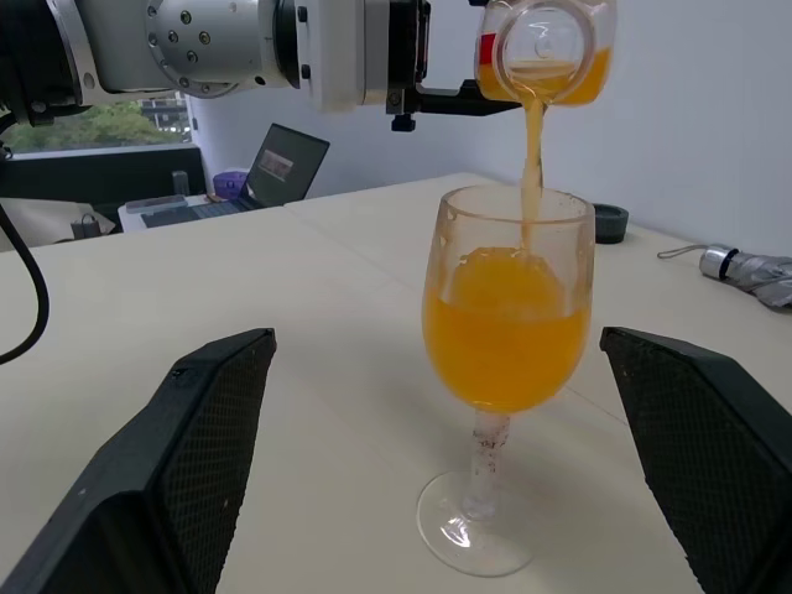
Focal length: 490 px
- Checking: how far is the laptop at (287, 163) from the drink at (504, 339)?
- Roughly 109.3 centimeters.
- is the drink at (504, 339) thinner than 5 centimeters across
- No.
- Which object lies further away from the lens, the stem at (479, 504) or the laptop at (287, 163)?
- The laptop.
